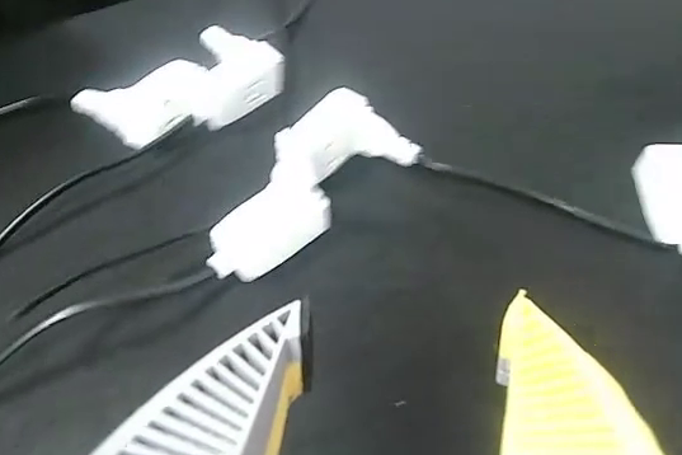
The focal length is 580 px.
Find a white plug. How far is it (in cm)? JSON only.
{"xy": [341, 129], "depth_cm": 30.5}
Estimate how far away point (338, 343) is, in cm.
24.9
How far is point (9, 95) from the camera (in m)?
0.364
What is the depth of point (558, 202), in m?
0.294
